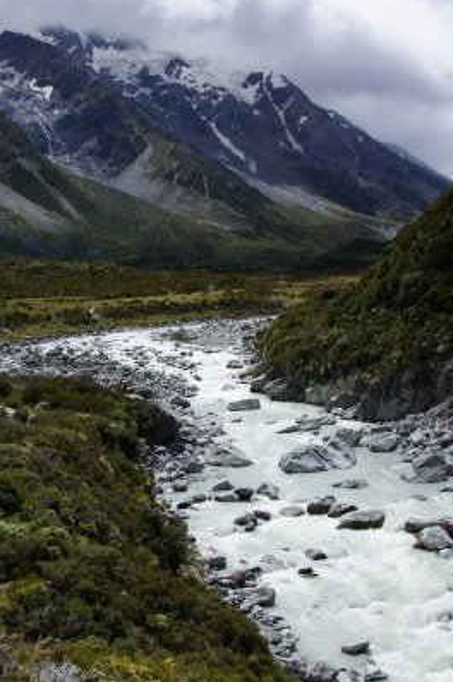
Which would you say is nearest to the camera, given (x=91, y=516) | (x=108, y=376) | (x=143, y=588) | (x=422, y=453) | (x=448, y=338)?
(x=143, y=588)

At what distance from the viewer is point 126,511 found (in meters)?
24.0

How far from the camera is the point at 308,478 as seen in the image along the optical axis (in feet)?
102

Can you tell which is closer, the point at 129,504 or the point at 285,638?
the point at 285,638

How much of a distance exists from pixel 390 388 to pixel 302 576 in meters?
20.5

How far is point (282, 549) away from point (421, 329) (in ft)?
70.8

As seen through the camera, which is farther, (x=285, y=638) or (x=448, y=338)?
(x=448, y=338)

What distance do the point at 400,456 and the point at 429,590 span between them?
13565 millimetres

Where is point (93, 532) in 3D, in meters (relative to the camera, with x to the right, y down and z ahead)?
(-3.60, 5.18, 20.47)

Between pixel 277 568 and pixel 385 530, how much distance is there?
15.1 ft

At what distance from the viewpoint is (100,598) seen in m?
16.0

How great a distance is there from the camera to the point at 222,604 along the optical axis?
1831 cm

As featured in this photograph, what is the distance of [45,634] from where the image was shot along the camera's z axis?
45.2 ft

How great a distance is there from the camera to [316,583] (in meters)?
21.0

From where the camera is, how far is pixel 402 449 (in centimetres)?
3437

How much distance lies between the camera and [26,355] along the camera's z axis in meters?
69.4

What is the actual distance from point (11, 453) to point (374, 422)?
21.5 meters

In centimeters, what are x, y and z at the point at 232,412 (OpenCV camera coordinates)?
(34, 426, 4541)

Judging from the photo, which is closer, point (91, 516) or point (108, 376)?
point (91, 516)

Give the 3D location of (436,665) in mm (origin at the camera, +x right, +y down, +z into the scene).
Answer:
(4493, 6968, 16458)

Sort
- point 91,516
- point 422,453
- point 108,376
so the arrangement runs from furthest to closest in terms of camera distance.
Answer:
point 108,376, point 422,453, point 91,516

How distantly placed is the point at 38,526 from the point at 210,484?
1249 cm

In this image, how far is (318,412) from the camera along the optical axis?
43.8m
